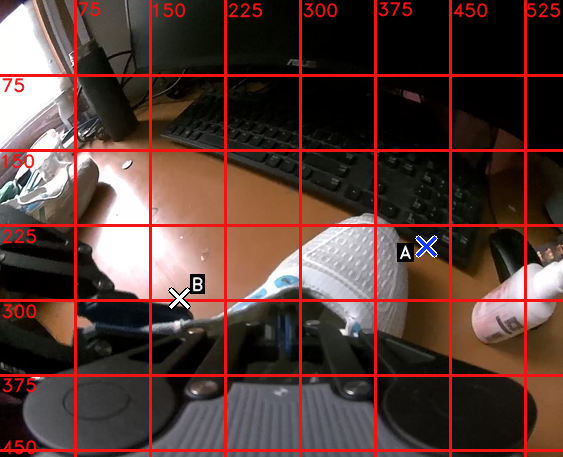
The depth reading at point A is 21.3 cm.
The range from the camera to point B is 22.8 cm.
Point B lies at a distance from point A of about 23.0 cm.
